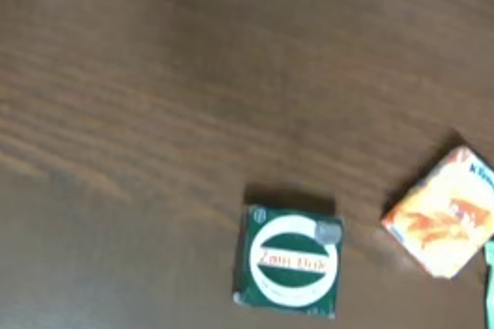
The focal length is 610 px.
**How wide is the orange packet at pixel (459, 206) from the gripper's point of view? Report lengths in cm. Tell me briefly.**
About 7.5 cm, judging by the image.

**Find the distance between the orange packet at pixel (459, 206) and the camera. Report lengths in cm. Tell me briefly.**
The depth is 38.9 cm.

